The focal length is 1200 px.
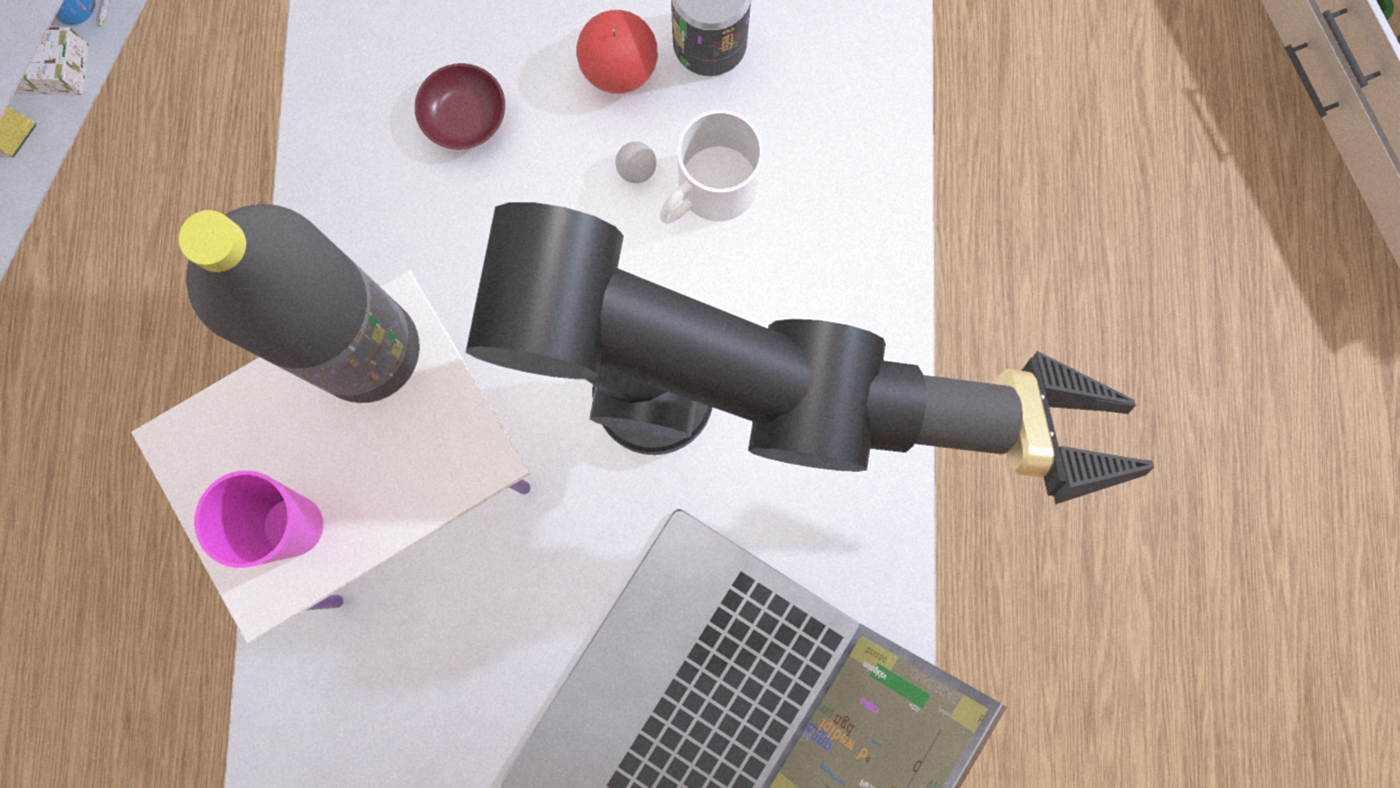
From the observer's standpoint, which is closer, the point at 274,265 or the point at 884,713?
the point at 274,265

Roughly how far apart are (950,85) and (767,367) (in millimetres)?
1507

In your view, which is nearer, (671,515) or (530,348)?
(530,348)

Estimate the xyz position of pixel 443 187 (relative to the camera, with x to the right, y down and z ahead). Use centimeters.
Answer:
(-25.0, -20.1, 117.3)

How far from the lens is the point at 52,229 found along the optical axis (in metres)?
2.12

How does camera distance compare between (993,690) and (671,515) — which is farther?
(993,690)

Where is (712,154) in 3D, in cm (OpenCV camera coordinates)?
(1.2, -23.4, 117.5)

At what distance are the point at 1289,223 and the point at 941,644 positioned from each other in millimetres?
968

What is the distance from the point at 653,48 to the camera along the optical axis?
3.741 ft

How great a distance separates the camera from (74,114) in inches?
84.39

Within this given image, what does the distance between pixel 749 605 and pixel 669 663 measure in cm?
8.9

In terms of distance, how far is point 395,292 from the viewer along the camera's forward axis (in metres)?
0.96

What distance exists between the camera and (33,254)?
2.11m

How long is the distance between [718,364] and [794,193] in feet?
1.38

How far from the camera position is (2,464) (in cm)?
205.2

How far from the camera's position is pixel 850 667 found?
1076 millimetres

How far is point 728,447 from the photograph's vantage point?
3.722ft
